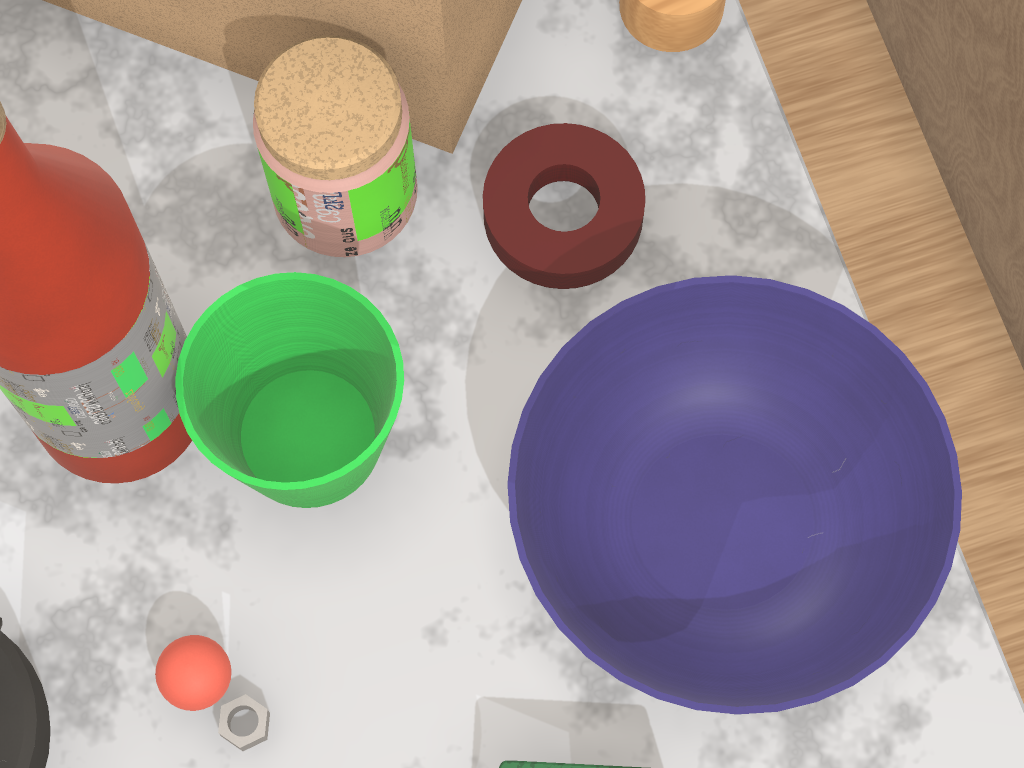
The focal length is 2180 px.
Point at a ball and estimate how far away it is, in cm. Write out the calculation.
Position in the image: (193, 672)
Edges: (166, 699), (220, 646)
Apparent span = √((220 - 166)² + (699 - 646)²) = 76 px
Actual span ≈ 3.0 cm
Depth = focal length × actual span / apparent span = 2180 × 3.0 / 76 = 86.1 cm
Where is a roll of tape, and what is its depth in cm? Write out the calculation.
Position in the image: (579, 166)
Edges: (564, 123), (564, 288)
Apparent span = 288 - 123 = 165 px
Actual span ≈ 7.5 cm
Depth = focal length × actual span / apparent span = 2180 × 7.5 / 165 = 99.1 cm
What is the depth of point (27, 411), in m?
0.855
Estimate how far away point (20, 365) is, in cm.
78.8
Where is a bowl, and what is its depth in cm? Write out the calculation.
Position in the image: (734, 494)
Edges: (575, 335), (894, 654)
Apparent span = √((894 - 575)² + (654 - 335)²) = 451 px
Actual span ≈ 18.2 cm
Depth = focal length × actual span / apparent span = 2180 × 18.2 / 451 = 88.0 cm
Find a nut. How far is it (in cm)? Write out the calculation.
Position in the image: (237, 707)
Edges: (221, 706), (267, 738)
Apparent span = √((267 - 221)² + (738 - 706)²) = 56 px
Actual span ≈ 2.3 cm
Depth = focal length × actual span / apparent span = 2180 × 2.3 / 56 = 89.5 cm
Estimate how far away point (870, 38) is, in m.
1.906
